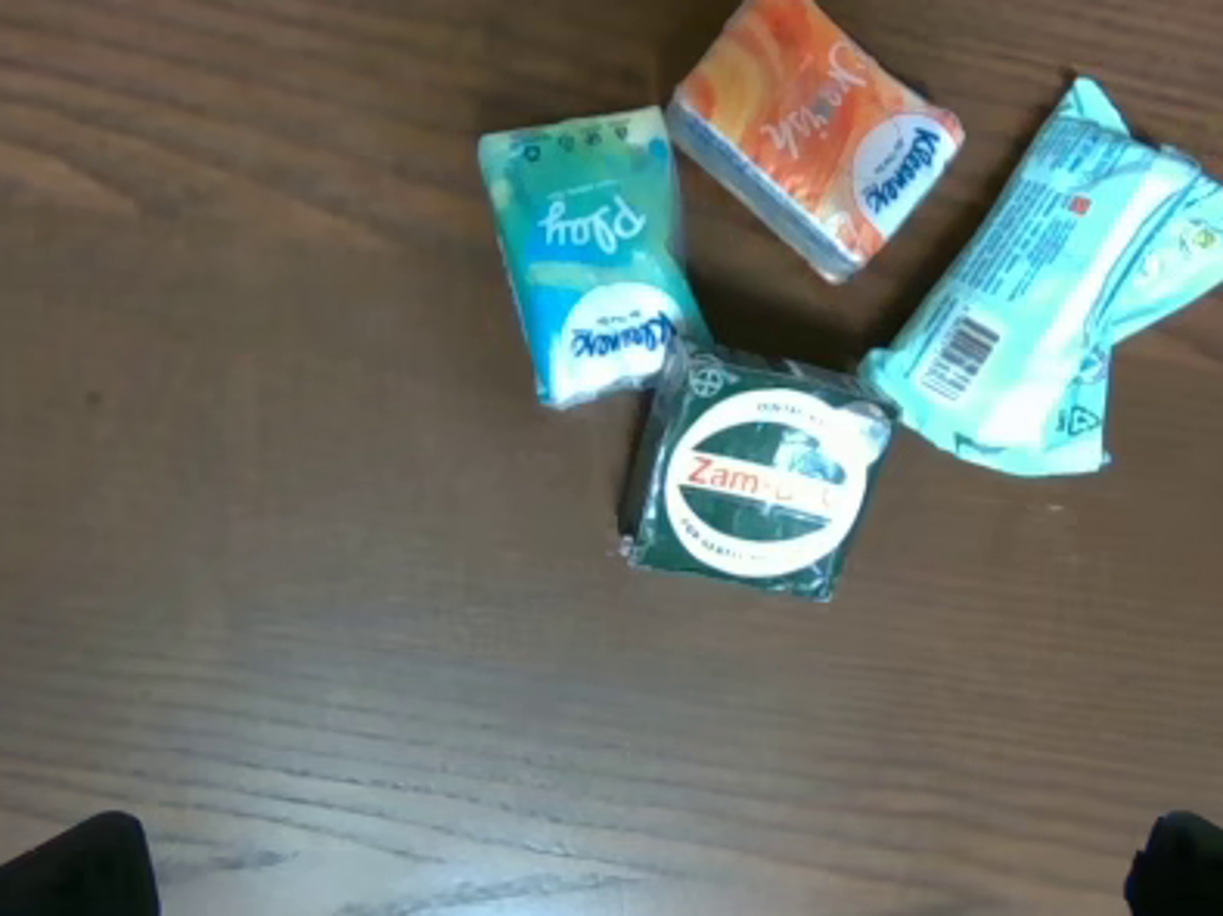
Prompt: Taking the orange pack as the fixed target, in which direction, right or left, must the teal packet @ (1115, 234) travel within the frame?
Response: Left.

Prompt: Considering only width, is the orange pack too wide to pass between fingers opened to 15 cm? (Y/N)
Response: N.

